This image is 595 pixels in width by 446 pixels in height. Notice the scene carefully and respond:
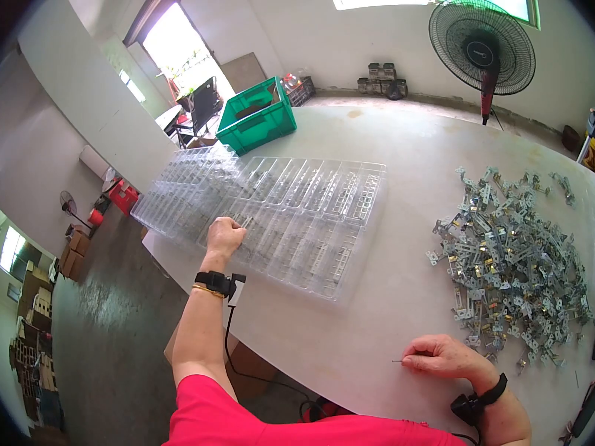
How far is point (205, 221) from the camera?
0.678m

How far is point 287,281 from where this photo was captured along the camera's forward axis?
0.443m

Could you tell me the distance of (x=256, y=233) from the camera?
22.67 inches

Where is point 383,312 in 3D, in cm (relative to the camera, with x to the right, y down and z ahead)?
(17.0, 17.7, 40.5)

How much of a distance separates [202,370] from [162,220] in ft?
1.740

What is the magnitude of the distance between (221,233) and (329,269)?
0.232m

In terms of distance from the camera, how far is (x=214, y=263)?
0.410 m

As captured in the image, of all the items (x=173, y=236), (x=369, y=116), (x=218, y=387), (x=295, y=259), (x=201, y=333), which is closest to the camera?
(x=218, y=387)

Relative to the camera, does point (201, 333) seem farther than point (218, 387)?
Yes

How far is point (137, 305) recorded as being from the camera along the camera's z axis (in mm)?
1974

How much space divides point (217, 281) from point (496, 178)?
28.65 inches

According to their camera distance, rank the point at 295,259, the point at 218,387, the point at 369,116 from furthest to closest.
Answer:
the point at 369,116
the point at 295,259
the point at 218,387

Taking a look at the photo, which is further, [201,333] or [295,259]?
[295,259]

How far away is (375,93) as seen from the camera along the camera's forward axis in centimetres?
237.2

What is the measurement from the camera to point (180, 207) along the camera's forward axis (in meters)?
0.644

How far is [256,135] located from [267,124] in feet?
0.224

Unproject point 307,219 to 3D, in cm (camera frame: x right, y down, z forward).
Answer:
(2.3, -0.8, 55.0)

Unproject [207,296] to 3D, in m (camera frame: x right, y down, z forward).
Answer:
(-0.163, 0.131, 0.377)

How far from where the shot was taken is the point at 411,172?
22.17 inches

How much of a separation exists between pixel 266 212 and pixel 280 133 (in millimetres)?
446

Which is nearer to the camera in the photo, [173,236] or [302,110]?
[173,236]

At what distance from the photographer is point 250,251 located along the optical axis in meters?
0.566

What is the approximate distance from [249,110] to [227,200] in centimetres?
73.4
